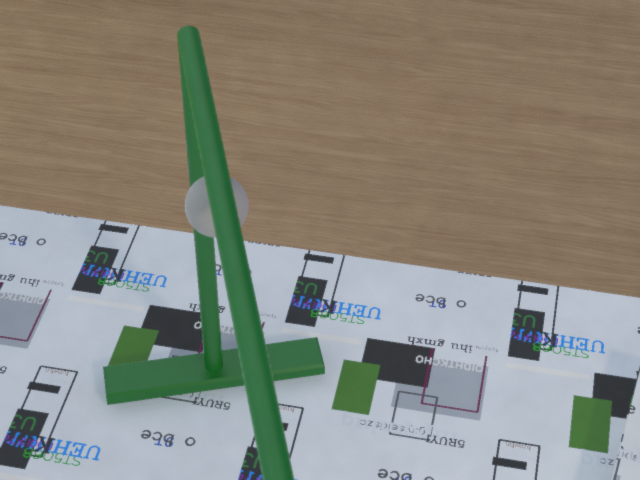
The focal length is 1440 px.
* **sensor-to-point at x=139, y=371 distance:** 1049 mm
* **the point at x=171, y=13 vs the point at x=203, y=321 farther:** the point at x=171, y=13
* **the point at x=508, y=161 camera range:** 2284 mm
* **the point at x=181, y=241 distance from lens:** 1162 mm
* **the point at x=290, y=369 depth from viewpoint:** 1051 mm
